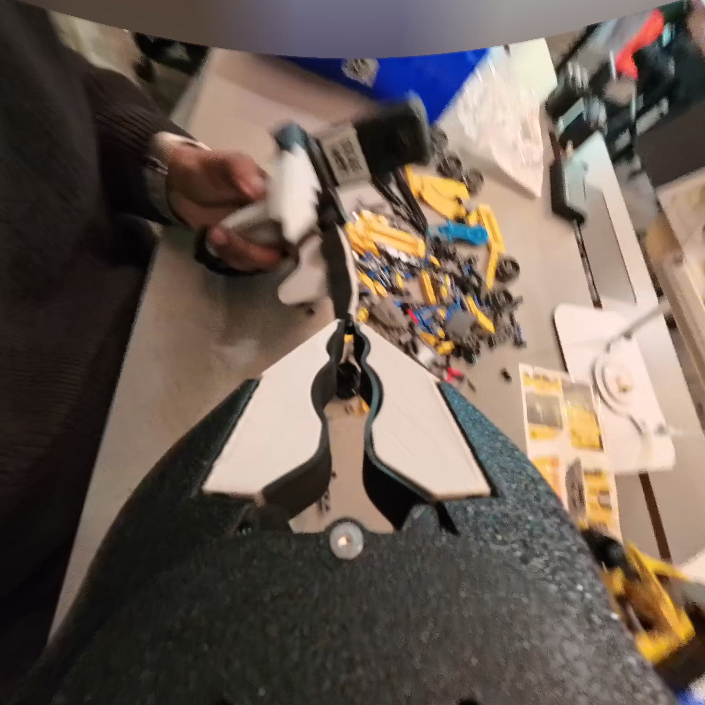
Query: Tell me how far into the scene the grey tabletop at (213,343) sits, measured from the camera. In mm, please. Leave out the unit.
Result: 257
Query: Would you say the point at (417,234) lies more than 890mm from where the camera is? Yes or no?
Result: No.
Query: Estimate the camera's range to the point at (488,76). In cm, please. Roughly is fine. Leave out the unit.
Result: 45
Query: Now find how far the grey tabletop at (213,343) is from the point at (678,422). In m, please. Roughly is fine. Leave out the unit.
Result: 0.64
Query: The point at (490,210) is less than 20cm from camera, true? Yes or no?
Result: No.
